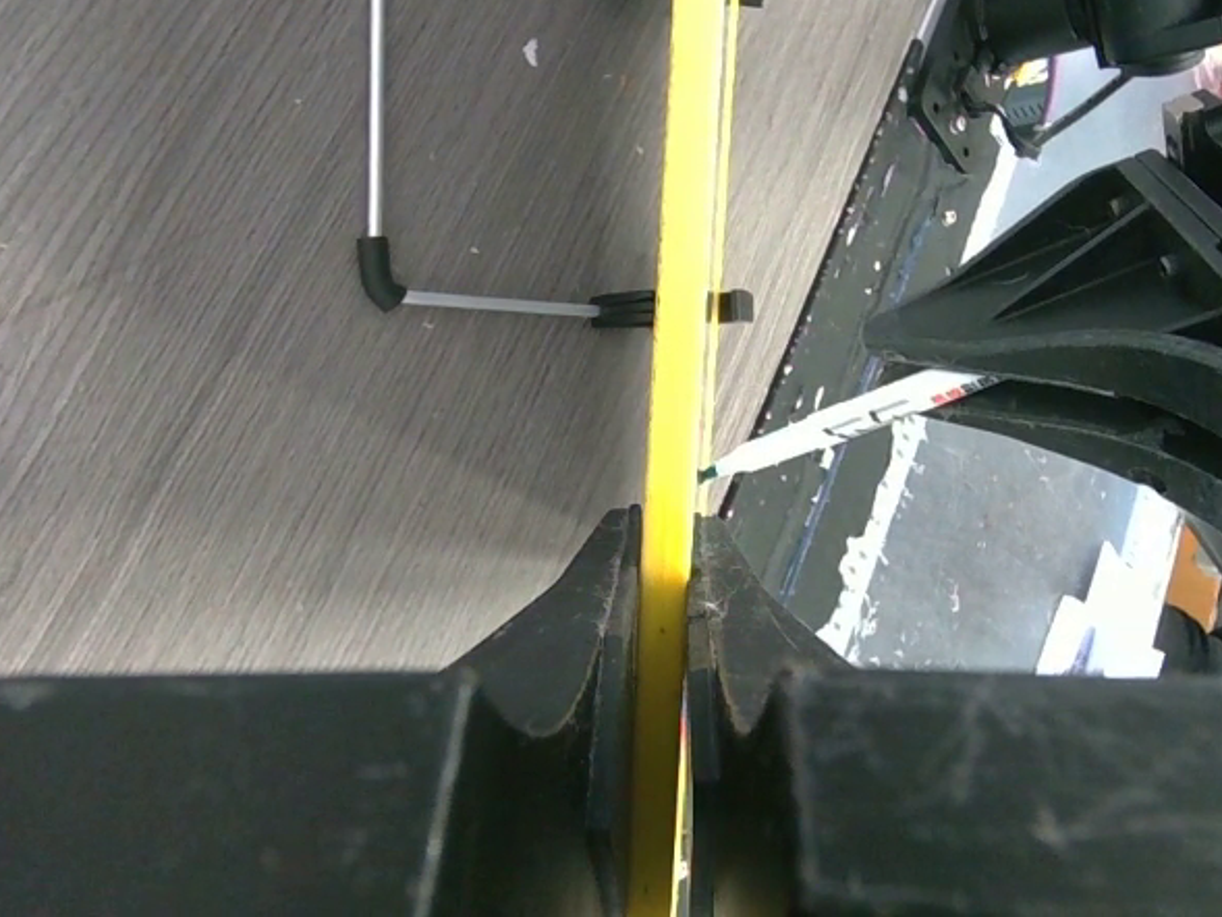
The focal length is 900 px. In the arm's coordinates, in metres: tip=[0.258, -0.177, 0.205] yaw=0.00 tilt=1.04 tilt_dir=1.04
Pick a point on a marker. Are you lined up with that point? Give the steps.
Marker: pixel (930, 388)
Where the gripper would land if lowered straight down: (278, 462)
Offset right in the image ≈ 0.112 m
Offset up in the image ≈ 0.025 m
Image right, in the arm's axes = (cos(yaw), sin(yaw)) = (cos(0.00), sin(0.00)) = (1.000, 0.000)
Image up, in the arm's axes = (-sin(yaw), cos(yaw)) = (0.000, 1.000)
Move = offset right * image right + offset up * image up = 0.112 * (1.000, 0.000) + 0.025 * (0.000, 1.000) = (0.112, 0.025) m
Goal = tip + move = (0.258, -0.177) + (0.112, 0.025) = (0.370, -0.152) m
Length of the move = sqrt(0.112^2 + 0.025^2) = 0.115 m
Lined up (within 0.02 m)? 0.115 >= 0.02, so no
